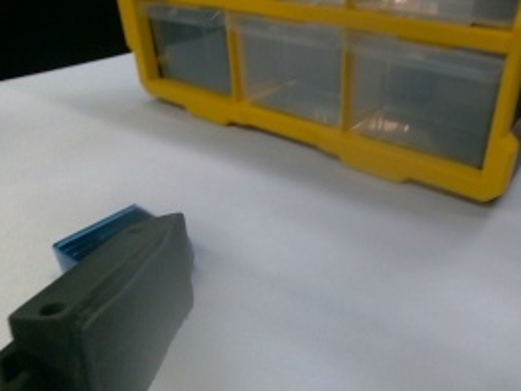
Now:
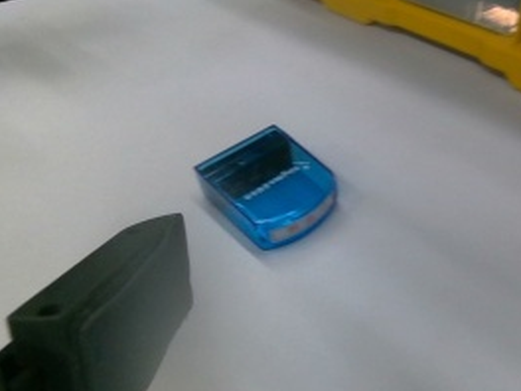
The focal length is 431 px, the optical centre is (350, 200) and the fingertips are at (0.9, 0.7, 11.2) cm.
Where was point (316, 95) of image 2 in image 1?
[178, 182]
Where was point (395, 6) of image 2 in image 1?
[248, 109]
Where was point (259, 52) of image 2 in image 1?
[124, 150]
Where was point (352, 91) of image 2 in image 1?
[211, 177]
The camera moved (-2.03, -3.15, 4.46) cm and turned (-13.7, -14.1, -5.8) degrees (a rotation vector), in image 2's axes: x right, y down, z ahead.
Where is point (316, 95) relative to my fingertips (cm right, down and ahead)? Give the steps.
Match in image 1: (178, 182)
Lens distortion: small
With the camera's turn undone = (178, 182) rotated by (13.7, 14.1, 5.8) degrees = (296, 68)
Shift in y = 68 - 95 = -27 px
Pixels from centre = 68 - 200 = -132 px
Depth = (focal length × move down - pixels from centre × move ahead) / shift = (431 × (-3.15) - (-132) × 4.46) / (-27) = (-1357.65 - (-588.72)) / (-27) = -768.93 / (-27) = 28.5 cm
Right of the camera = (x - centre x) × depth / focal length = (316 - 350) × 28.5 / 431 = -2.2 cm
Down from the camera = (y - centre y) × depth / focal length = (95 - 200) × 28.5 / 431 = -6.9 cm
Offset = (right, down, depth) - fingertips = (-2.2, -6.9, 28.5) - (0.9, 0.7, 11.2) = (-3.1, -7.6, 17.3) cm
Would closing now pinch that exact spot? no
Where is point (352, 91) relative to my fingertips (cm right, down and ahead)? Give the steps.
Match in image 1: (211, 177)
Lens distortion: small
With the camera's turn undone = (211, 177) rotated by (13.7, 14.1, 5.8) degrees = (327, 65)
Shift in y = 65 - 91 = -26 px
Pixels from centre = 65 - 200 = -135 px
Depth = (focal length × move down - pixels from centre × move ahead) / shift = (431 × (-3.15) - (-135) × 4.46) / (-26) = (-1357.65 - (-602.1)) / (-26) = -755.55 / (-26) = 29.1 cm
Right of the camera = (x - centre x) × depth / focal length = (352 - 350) × 29.1 / 431 = 0.1 cm
Down from the camera = (y - centre y) × depth / focal length = (91 - 200) × 29.1 / 431 = -7.4 cm
Offset = (right, down, depth) - fingertips = (0.1, -7.4, 29.1) - (0.9, 0.7, 11.2) = (-0.8, -8.1, 17.9) cm
Would closing now pinch that exact spot? no
